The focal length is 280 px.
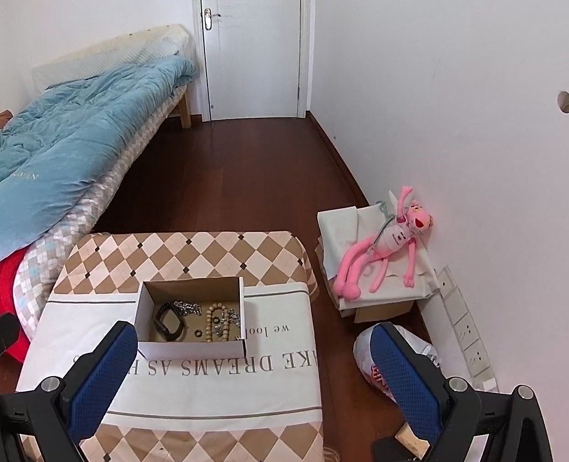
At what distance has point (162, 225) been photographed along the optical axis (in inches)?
52.01

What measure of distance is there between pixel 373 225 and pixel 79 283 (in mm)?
984

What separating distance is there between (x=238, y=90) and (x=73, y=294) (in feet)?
7.301

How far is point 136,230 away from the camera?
4.188ft

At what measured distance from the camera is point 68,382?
0.184 feet

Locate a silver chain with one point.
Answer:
(187, 308)

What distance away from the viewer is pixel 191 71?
1.754 m

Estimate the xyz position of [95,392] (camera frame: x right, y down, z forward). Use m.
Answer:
(-0.058, 0.051, 0.062)

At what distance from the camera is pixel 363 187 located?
4.726ft

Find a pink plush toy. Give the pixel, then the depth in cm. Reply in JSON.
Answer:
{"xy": [388, 244], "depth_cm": 92.2}

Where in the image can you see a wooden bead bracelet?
(217,321)

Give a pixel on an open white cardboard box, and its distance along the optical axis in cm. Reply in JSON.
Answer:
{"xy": [192, 349], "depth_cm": 38.5}

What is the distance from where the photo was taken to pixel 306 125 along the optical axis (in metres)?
2.353

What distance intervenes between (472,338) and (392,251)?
1.355 feet

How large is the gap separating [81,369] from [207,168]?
5.869ft

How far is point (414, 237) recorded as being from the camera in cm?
89.1

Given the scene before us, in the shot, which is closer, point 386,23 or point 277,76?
point 386,23

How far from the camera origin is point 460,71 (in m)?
0.591

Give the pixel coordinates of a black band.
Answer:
(168, 321)

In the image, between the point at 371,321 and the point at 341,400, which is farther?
the point at 371,321

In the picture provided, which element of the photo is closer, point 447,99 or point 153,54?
point 447,99

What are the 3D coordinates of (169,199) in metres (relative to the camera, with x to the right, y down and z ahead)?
(-0.643, -0.180, 1.476)
